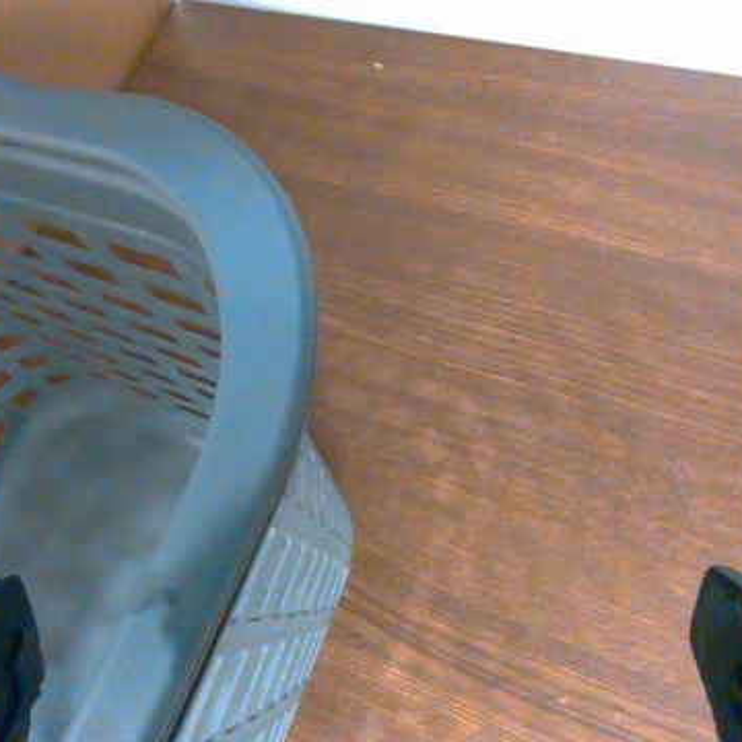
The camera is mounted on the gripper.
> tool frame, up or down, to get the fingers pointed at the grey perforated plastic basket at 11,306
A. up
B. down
B. down
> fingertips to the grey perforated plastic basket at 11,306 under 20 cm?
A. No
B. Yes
A. No
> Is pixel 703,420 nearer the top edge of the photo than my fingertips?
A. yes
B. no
A. yes
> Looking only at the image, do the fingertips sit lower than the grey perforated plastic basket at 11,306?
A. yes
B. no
A. yes
